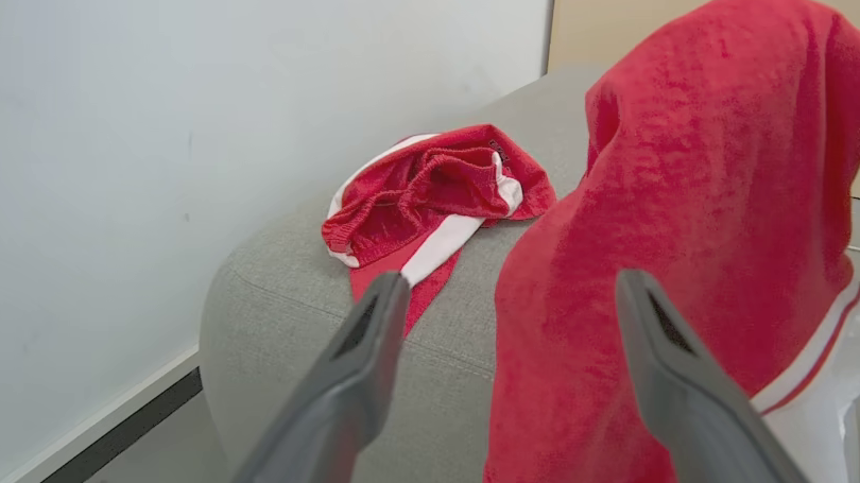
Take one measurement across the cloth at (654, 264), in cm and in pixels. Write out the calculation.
Physical size ≈ 14.4 cm
Endpoints: (509, 255), (853, 278)
Size in the image = √((853 - 509)² + (278 - 255)²) = 345 px
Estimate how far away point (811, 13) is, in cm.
17.9
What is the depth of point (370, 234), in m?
0.44
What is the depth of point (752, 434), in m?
0.07
